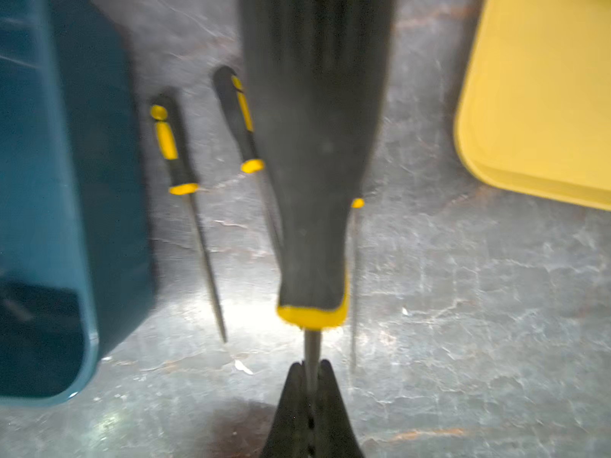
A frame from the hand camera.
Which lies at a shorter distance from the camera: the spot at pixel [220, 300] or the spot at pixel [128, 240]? The spot at pixel [128, 240].
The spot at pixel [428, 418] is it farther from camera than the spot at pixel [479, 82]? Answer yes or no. Yes.
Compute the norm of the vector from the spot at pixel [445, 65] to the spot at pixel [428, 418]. 23.1 cm.
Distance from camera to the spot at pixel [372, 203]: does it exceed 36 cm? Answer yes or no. No.
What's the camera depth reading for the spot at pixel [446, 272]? 17.5 cm.
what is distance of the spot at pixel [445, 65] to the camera 15.4 cm.
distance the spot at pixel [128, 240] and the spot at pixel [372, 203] 16.2 cm.
